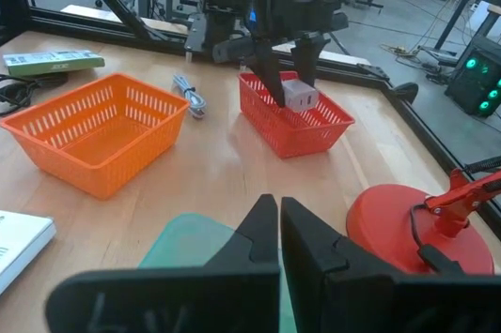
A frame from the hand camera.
* **gap fingertips the orange bin at (91, 135):** 33.5 cm
